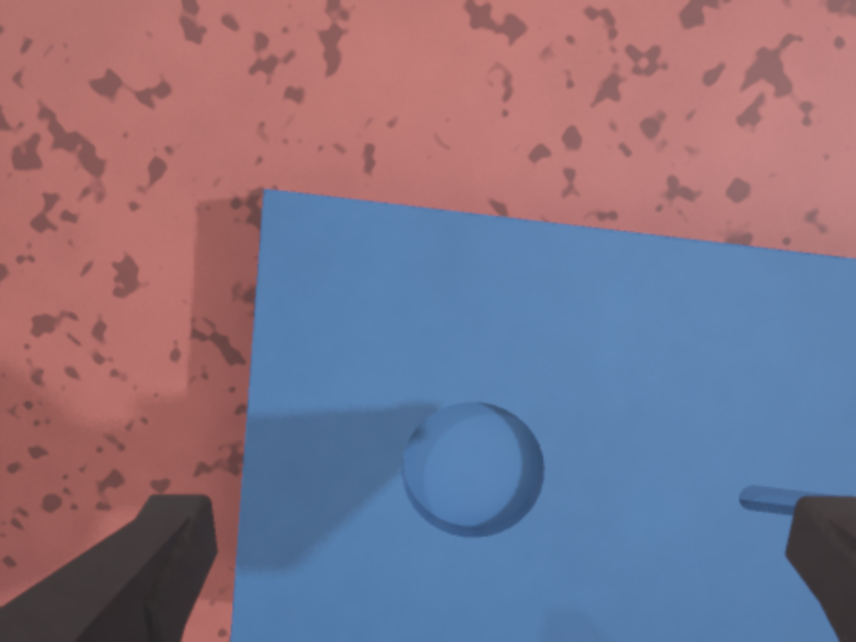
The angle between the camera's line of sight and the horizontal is 80 degrees.
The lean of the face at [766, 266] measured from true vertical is 90 degrees.
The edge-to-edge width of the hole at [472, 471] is 3 centimetres.
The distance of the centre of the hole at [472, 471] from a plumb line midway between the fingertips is 2 centimetres.
